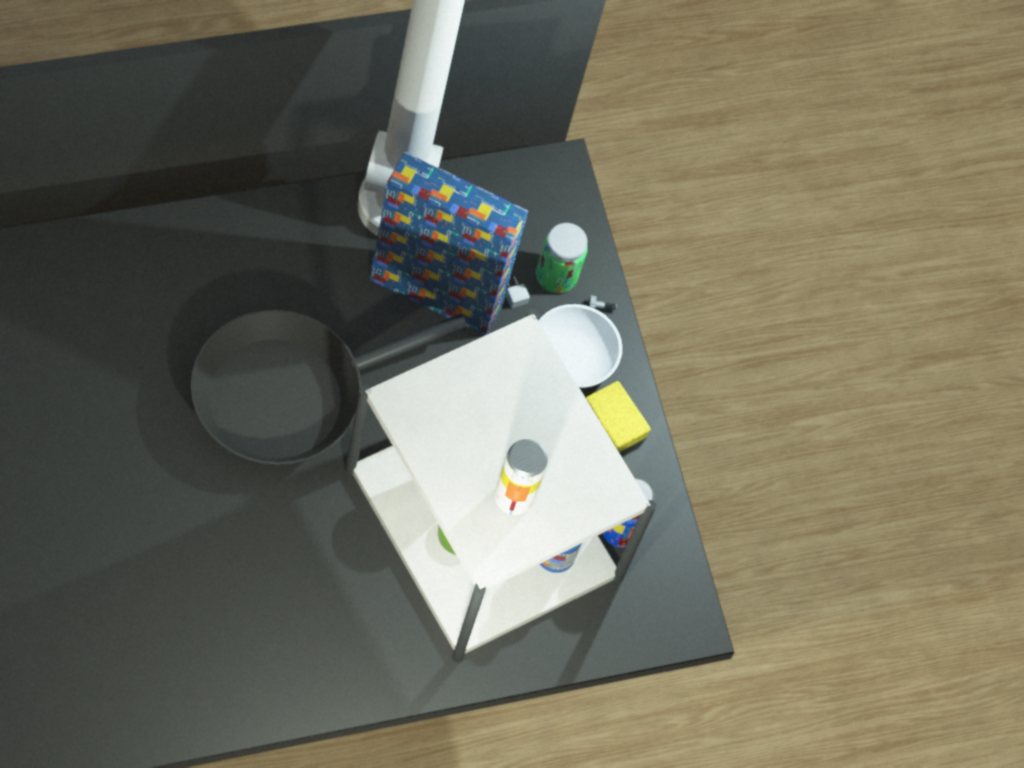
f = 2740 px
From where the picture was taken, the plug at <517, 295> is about 13.1ft away.
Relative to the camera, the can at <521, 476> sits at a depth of 11.4ft.
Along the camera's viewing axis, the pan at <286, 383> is 12.8ft out.
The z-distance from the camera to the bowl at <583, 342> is 13.1ft.
